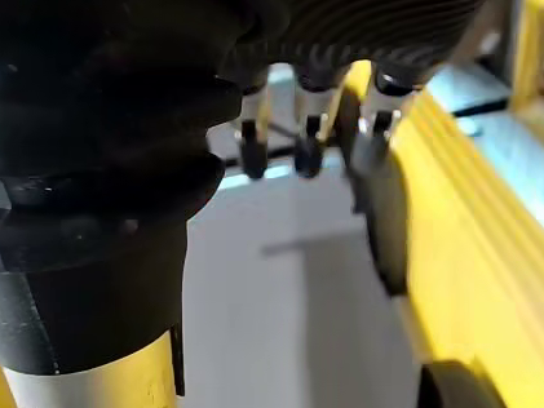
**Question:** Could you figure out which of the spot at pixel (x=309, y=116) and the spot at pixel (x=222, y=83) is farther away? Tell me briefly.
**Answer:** I'd go with the spot at pixel (x=309, y=116).

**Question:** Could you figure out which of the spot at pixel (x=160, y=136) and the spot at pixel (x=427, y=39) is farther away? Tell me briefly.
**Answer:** I'd go with the spot at pixel (x=427, y=39).

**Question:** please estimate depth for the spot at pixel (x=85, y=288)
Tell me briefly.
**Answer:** 3 inches, roughly.

